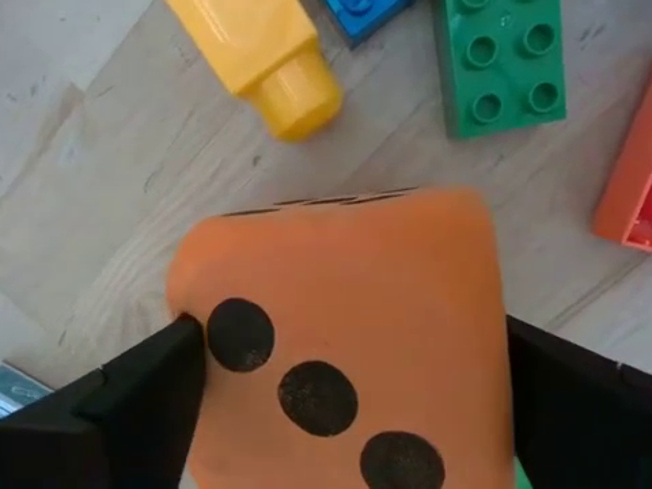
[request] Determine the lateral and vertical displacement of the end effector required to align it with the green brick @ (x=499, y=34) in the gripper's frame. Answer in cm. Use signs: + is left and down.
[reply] (-4.1, -6.9)
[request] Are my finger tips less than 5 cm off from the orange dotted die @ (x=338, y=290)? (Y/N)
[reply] Y
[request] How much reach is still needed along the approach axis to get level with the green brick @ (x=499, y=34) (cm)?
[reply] 2.6
